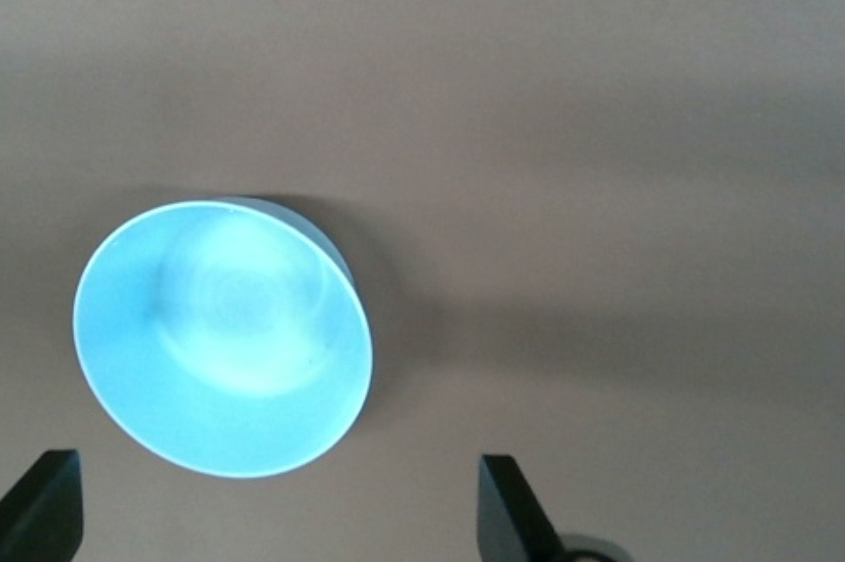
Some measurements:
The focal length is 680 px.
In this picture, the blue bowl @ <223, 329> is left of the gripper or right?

Left

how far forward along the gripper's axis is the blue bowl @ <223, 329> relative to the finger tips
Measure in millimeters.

144 mm

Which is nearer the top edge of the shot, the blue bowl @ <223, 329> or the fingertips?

The blue bowl @ <223, 329>

